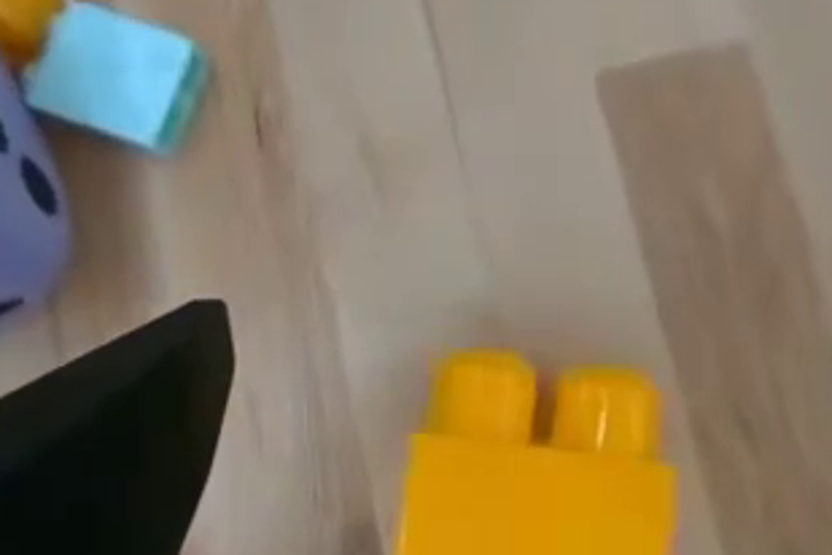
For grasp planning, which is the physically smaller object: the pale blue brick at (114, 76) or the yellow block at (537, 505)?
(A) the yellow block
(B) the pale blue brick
B
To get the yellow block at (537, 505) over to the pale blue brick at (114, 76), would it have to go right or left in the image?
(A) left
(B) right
A
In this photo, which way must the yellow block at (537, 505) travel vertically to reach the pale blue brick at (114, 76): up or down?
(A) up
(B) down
A
